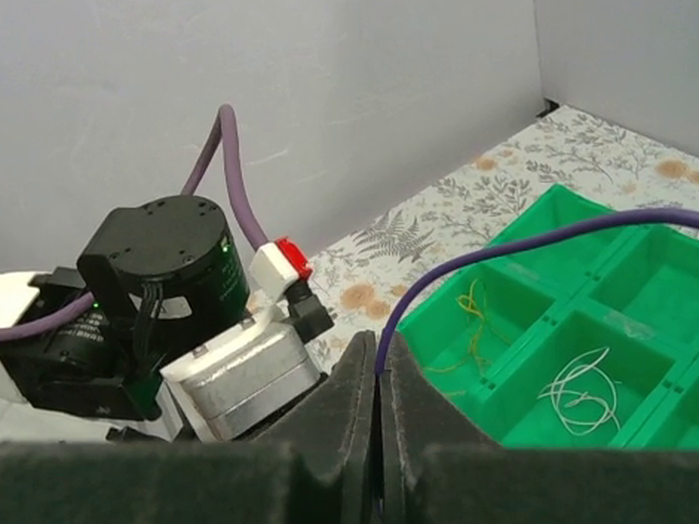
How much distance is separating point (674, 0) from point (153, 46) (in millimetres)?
617

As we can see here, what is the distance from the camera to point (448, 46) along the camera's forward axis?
33.33 inches

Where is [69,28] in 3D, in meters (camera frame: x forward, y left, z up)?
(0.614, 0.287, 0.239)

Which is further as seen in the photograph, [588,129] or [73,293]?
[588,129]

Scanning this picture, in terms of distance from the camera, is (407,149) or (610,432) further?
(407,149)

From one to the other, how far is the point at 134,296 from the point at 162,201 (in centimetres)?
5.0

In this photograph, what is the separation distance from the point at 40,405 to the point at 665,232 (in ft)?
1.947

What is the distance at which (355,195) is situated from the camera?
89.4 cm

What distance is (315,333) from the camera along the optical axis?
217mm

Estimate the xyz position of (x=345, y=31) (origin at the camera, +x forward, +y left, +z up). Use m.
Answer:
(0.759, 0.005, 0.298)

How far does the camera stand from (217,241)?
0.878 ft

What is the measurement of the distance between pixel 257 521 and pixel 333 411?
0.060 metres

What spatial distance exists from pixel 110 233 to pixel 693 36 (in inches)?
28.28

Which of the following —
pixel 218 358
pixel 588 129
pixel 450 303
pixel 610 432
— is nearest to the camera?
pixel 218 358

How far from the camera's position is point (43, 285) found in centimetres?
34.5

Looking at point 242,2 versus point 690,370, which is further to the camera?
point 242,2

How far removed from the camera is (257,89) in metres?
0.742

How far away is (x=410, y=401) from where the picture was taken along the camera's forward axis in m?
0.095

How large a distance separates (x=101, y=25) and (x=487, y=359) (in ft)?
1.771

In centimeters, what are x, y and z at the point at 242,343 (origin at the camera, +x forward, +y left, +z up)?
(20.9, 3.8, -2.9)

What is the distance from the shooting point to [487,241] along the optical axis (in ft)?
2.490

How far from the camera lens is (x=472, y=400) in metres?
0.502

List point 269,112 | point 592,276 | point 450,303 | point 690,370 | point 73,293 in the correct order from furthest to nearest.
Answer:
point 269,112 > point 450,303 > point 592,276 > point 690,370 > point 73,293
